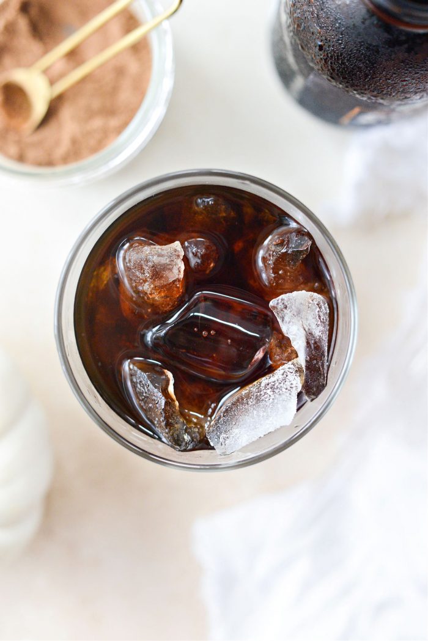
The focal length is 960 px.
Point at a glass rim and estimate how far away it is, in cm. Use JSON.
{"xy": [177, 182], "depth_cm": 27.7}
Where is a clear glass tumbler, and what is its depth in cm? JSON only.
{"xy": [147, 442], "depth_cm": 27.8}
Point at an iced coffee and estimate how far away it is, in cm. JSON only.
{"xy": [206, 317], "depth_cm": 27.9}
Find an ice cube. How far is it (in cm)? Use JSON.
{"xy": [215, 335], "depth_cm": 27.8}
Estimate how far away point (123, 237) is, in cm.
28.1
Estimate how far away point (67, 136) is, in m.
0.31
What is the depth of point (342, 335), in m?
0.28
